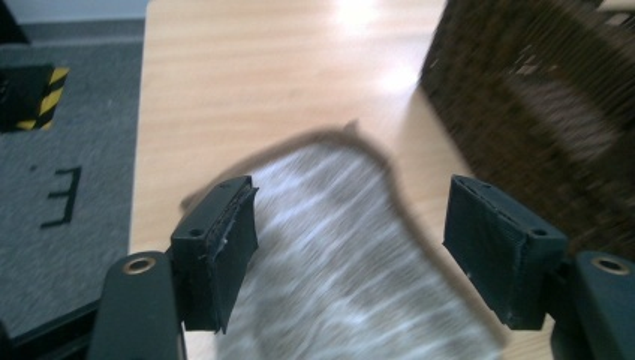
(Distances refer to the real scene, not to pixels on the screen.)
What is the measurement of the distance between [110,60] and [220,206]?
1.570 metres

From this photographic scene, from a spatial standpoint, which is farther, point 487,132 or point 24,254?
point 24,254

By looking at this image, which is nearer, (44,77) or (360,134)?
(360,134)

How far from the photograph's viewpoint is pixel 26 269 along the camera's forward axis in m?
0.811

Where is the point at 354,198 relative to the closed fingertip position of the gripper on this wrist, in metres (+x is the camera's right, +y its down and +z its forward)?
(0.015, 0.005, 0.113)

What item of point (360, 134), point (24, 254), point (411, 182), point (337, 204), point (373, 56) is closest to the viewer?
point (337, 204)

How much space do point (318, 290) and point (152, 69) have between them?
25.3cm

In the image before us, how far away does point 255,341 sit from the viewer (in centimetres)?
17.2

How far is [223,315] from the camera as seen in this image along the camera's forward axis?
2.90 inches

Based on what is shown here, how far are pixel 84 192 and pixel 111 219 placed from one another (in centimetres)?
13.6

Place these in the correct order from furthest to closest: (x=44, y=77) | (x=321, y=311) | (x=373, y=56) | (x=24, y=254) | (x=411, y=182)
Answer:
(x=44, y=77) > (x=24, y=254) > (x=373, y=56) > (x=411, y=182) > (x=321, y=311)

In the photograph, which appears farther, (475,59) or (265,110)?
(265,110)

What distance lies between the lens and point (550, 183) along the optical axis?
0.633 feet

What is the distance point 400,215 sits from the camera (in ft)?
0.739

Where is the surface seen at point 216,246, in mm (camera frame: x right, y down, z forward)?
(-22, 15, 72)

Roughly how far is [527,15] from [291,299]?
0.214 m

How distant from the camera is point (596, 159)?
6.49 inches

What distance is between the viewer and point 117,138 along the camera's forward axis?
42.58 inches

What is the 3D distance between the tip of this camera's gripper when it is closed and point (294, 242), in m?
0.100

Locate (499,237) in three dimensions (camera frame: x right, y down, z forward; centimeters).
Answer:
(4.2, 1.3, 7.6)

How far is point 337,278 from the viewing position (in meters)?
0.194

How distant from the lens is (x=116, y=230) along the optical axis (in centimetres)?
89.1

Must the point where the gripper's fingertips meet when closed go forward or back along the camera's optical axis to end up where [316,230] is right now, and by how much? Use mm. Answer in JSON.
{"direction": "forward", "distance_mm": 98}

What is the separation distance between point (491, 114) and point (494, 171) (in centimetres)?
4.0

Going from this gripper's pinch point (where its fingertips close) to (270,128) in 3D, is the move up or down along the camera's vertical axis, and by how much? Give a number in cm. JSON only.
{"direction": "up", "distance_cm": 5.0}

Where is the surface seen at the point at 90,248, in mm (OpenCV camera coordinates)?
(-603, 180, 855)

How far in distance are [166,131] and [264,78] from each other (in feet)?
0.333
